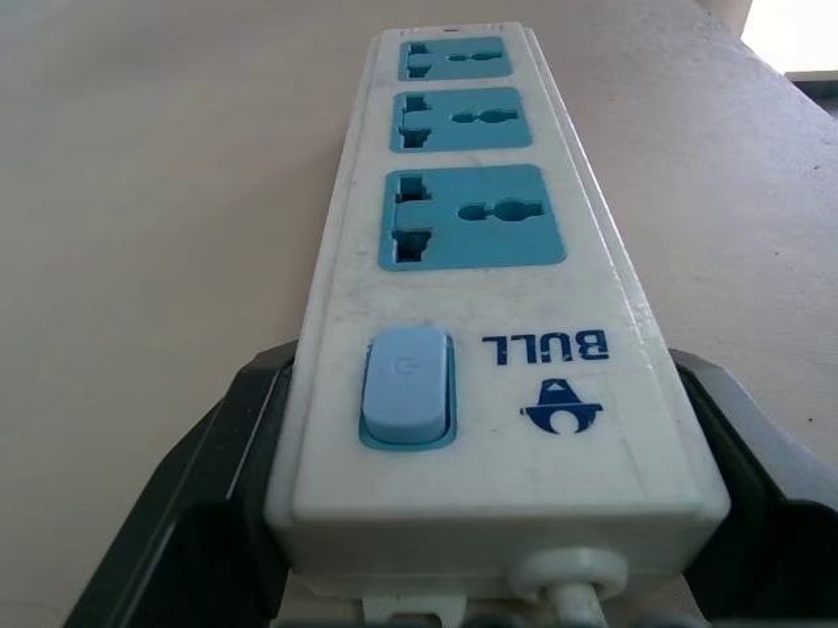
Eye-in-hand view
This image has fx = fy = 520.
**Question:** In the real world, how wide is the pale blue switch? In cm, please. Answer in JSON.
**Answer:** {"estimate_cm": 1.1}

